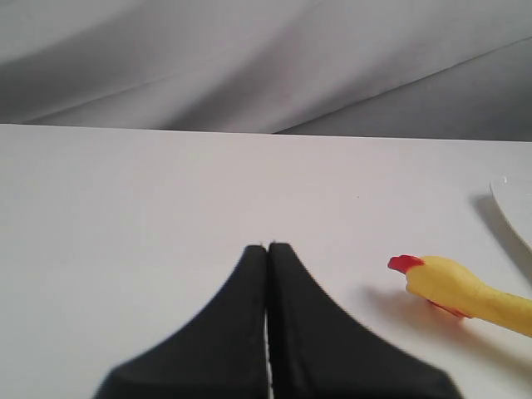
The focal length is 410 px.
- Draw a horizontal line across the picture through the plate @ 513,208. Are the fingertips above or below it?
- below
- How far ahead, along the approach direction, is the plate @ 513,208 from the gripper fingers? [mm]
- roughly 313 millimeters
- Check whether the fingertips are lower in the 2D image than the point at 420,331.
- no
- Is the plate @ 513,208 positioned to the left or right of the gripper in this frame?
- right
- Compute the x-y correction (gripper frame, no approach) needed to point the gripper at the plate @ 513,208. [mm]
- right: 271 millimeters, down: 115 millimeters
